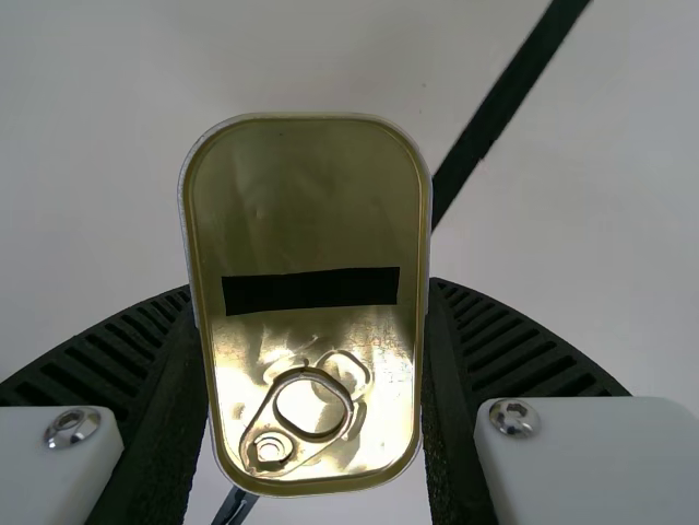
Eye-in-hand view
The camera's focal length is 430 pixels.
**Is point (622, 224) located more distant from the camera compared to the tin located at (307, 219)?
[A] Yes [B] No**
A

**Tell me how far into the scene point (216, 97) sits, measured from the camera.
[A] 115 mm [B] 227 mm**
B

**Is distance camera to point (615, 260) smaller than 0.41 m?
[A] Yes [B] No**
A

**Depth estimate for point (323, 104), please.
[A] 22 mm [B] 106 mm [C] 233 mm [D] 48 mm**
C

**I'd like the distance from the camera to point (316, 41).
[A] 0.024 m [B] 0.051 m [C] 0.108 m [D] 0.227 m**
D

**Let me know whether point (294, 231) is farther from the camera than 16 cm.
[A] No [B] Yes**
A

